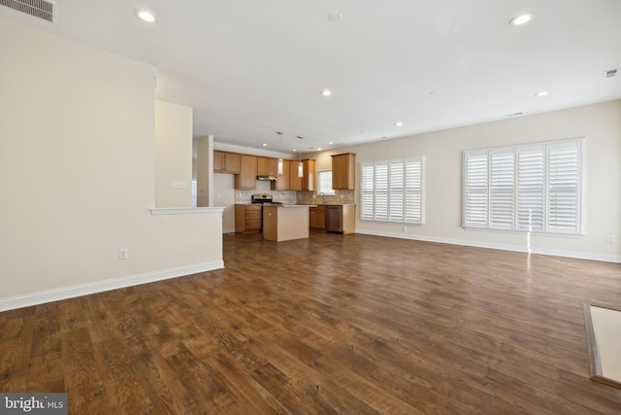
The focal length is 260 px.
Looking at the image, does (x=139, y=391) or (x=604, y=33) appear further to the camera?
(x=604, y=33)

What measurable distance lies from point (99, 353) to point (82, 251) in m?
1.65

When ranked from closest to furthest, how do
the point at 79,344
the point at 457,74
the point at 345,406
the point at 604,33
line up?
1. the point at 345,406
2. the point at 79,344
3. the point at 604,33
4. the point at 457,74

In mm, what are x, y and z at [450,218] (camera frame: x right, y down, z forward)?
(3506, 267, 6516)

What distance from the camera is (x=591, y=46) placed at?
9.56 feet

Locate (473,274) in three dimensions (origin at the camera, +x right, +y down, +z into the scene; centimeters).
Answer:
(243, 99, 387)

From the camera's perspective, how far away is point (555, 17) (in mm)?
2461

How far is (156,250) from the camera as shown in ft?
11.5

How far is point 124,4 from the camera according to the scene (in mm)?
2354

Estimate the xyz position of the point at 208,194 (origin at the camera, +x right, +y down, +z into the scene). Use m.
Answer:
(-2.61, -0.32, 6.64)

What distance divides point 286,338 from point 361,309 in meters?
0.90

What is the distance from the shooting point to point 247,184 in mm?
8492

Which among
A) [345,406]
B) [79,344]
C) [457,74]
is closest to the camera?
[345,406]

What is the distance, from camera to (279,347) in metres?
1.94

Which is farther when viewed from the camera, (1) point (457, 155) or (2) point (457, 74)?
(1) point (457, 155)

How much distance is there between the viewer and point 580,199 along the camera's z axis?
483cm

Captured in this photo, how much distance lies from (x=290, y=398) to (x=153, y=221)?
9.73 ft

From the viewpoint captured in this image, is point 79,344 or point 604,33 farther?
point 604,33

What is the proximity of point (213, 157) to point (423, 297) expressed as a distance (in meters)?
6.79

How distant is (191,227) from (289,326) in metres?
2.33

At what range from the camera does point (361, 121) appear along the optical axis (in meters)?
5.92

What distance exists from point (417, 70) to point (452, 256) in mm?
3509

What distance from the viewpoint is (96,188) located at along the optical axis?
304 centimetres
